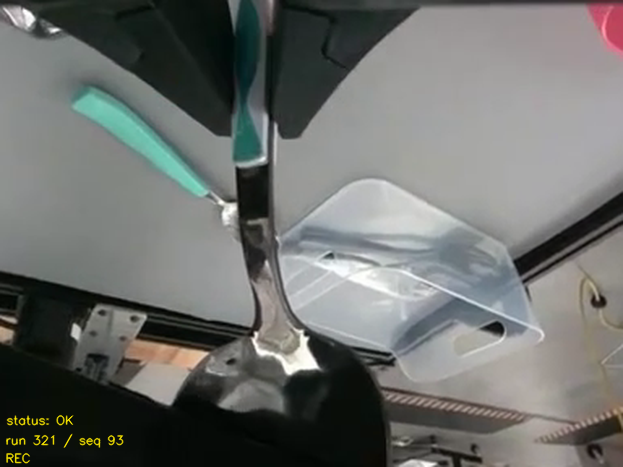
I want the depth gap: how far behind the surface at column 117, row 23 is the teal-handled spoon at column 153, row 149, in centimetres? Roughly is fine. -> Approximately 27 cm.
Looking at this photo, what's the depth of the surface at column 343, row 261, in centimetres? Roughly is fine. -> Approximately 45 cm.
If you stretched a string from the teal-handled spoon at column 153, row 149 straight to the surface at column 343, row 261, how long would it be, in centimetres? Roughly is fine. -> Approximately 19 cm.
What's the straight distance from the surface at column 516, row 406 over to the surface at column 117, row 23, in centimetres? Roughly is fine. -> Approximately 412 cm.
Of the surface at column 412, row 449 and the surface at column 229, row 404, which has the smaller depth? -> The surface at column 229, row 404.
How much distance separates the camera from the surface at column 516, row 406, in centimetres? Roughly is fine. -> Approximately 372 cm.
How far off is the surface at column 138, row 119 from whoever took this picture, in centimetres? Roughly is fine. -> Approximately 32 cm.
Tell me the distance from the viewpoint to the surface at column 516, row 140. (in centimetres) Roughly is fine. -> Approximately 35 cm.
